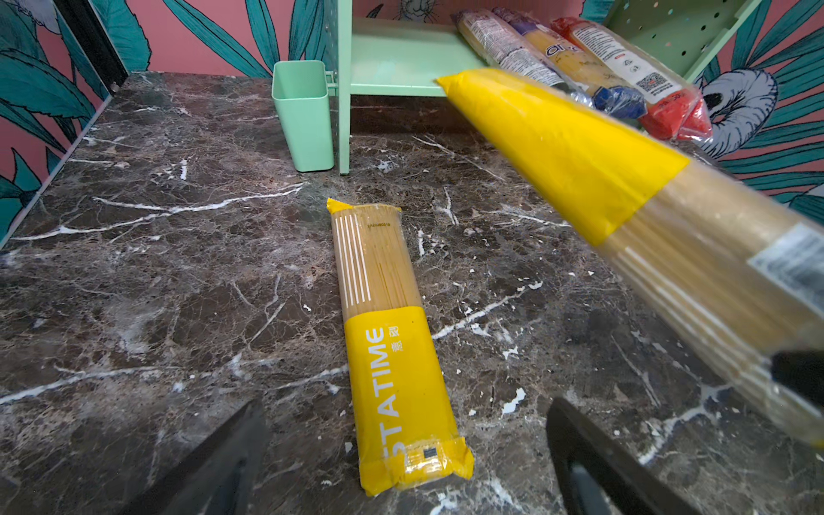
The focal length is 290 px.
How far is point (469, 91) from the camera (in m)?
0.23
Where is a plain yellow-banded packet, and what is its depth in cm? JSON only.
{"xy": [413, 449], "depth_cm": 20.7}
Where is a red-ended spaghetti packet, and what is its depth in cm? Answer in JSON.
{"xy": [676, 116], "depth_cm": 34.2}
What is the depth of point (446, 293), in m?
0.33
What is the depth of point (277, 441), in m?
0.23
